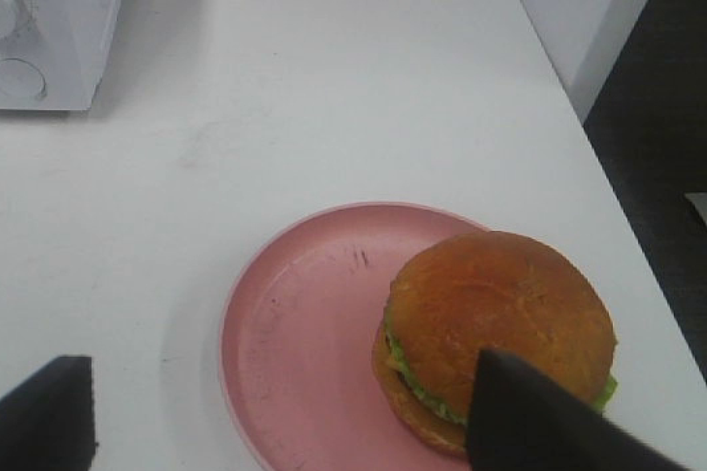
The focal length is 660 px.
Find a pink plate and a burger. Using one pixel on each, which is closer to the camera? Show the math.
Pink plate: at (296, 374), depth ≈ 38.6 cm
Burger: at (496, 323), depth ≈ 30.3 cm
Comparison: 30.3 < 38.6
Closer to the camera: burger
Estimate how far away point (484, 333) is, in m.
0.303
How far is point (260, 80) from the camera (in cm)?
56.9
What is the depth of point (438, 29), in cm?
63.0
